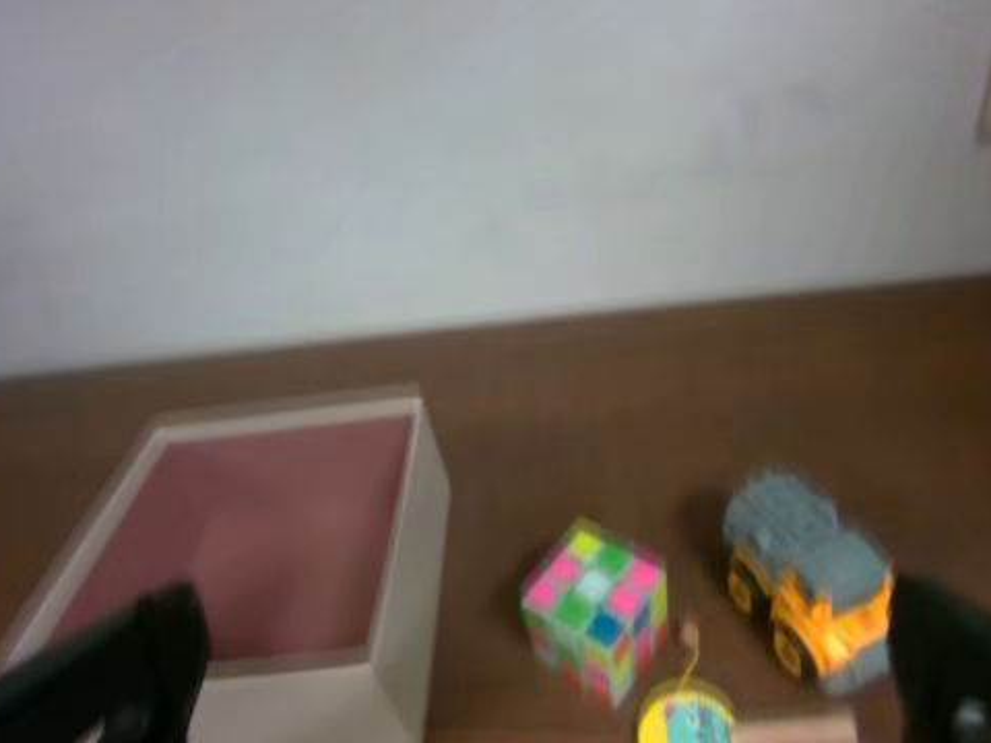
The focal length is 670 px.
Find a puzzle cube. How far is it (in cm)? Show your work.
Pixel: (597, 589)
Edges: (538, 568), (656, 649)
Apparent size = √((656 − 538)² + (649 − 568)²) = 143 px
Actual size ≈ 7.8 cm
Depth = focal length × actual size ÷ apparent size = 670 × 7.8 ÷ 143 = 36.5 cm
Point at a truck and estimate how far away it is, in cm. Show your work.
Pixel: (808, 568)
Edges: (769, 623), (860, 535)
Apparent size = √((860 − 769)² + (623 − 535)²) = 127 px
Actual size ≈ 6.5 cm
Depth = focal length × actual size ÷ apparent size = 670 × 6.5 ÷ 127 = 34.3 cm
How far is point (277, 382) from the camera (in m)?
0.647
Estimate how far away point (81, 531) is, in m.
0.520
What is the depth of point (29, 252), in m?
0.647
